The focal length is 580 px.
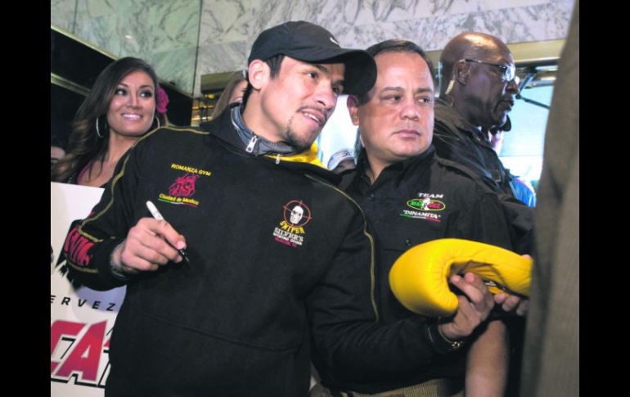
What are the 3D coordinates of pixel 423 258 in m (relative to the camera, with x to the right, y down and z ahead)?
(0.21, 0.12, 1.13)

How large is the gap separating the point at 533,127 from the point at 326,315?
14.4ft

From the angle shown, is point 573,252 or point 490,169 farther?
point 490,169

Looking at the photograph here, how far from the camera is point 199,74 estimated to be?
5535mm

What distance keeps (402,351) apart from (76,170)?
193cm

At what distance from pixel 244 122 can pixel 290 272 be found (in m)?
0.48

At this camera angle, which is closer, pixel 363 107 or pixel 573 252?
pixel 573 252

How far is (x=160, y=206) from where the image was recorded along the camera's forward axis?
4.57 ft

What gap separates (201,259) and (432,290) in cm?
53

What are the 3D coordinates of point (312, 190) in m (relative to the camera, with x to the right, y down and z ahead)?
(-0.01, -0.02, 1.45)

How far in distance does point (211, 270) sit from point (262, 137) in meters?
0.40

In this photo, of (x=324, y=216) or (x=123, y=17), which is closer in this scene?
(x=324, y=216)

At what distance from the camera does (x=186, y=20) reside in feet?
18.2

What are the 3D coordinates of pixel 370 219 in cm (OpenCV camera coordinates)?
(16, 6, 166)

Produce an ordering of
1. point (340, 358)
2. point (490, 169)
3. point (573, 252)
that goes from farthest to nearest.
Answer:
point (490, 169) → point (340, 358) → point (573, 252)

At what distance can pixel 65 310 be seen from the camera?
1923 millimetres

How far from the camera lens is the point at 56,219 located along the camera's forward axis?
2025 mm

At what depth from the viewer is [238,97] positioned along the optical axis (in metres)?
2.44

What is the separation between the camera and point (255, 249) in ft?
4.37

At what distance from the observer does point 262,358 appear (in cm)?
128

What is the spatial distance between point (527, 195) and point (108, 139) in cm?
200

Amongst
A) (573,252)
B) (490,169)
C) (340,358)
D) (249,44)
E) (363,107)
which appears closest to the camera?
(573,252)

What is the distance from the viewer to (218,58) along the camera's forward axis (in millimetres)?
5465
